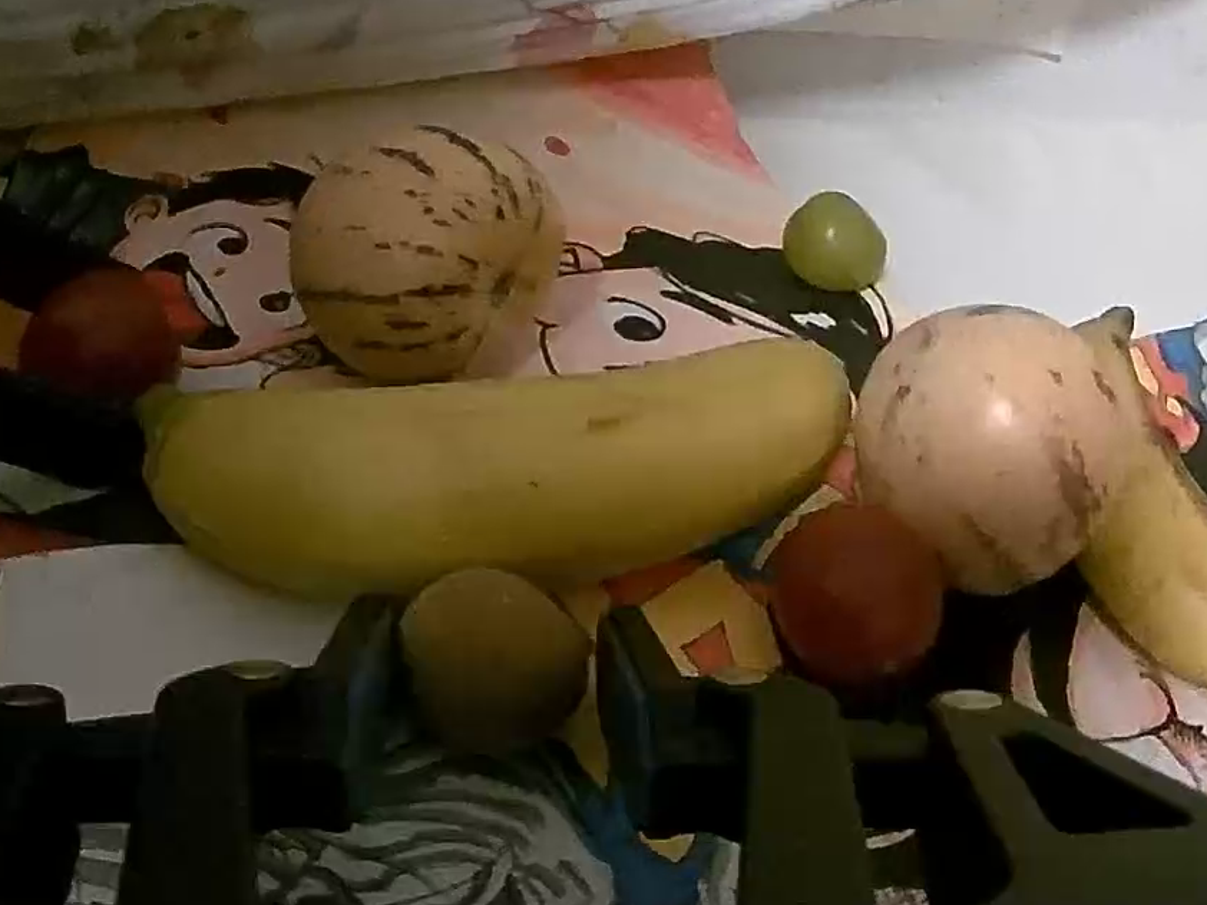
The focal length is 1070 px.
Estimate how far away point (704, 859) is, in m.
0.146
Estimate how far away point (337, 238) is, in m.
0.196
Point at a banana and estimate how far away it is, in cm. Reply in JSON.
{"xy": [486, 475], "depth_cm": 16.8}
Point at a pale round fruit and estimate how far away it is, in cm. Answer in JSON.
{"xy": [986, 448], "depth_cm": 16.5}
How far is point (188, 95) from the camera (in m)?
0.264
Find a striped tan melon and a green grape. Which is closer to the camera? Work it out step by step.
Striped tan melon: at (423, 254), depth ~ 19.1 cm
Green grape: at (835, 238), depth ~ 25.9 cm
Comparison: 19.1 < 25.9
Closer to the camera: striped tan melon
